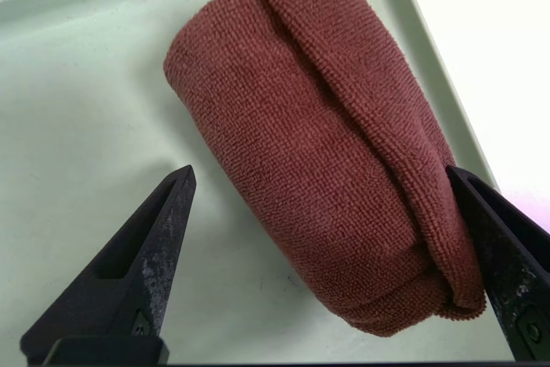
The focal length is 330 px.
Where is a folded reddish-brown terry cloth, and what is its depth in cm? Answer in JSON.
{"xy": [323, 169], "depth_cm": 10.3}
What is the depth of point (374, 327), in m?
0.116
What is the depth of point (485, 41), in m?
0.178
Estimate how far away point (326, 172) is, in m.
0.103
